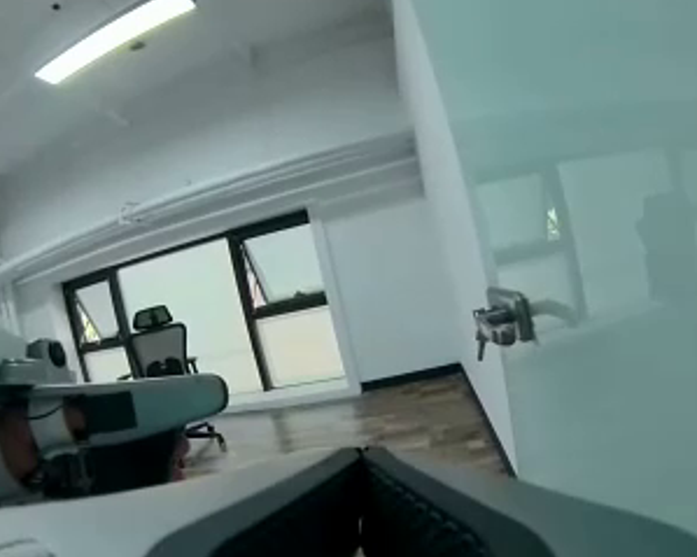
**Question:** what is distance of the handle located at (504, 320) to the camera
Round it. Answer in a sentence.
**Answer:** From the look of it, the handle located at (504, 320) is 0.5 meters from the camera.

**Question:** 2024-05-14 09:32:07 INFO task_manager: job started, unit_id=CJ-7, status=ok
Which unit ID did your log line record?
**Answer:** The log line recorded the unit ID CJ-7.

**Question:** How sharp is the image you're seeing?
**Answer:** The image is rather soft and low in detail, though the main shapes are still easy to make out.

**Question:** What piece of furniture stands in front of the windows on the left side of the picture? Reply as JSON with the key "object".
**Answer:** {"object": "office chair"}

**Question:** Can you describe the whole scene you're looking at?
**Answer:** I'm looking into a tilted view of a mostly bare room with white walls, a wood-look floor and dark-framed windows. A translucent, greenish glass panel with a metal handle and a key in its lock fills the right side. Dark gripper jaws show at the bottom edge, and pale equipment with dark parts juts in from the left.

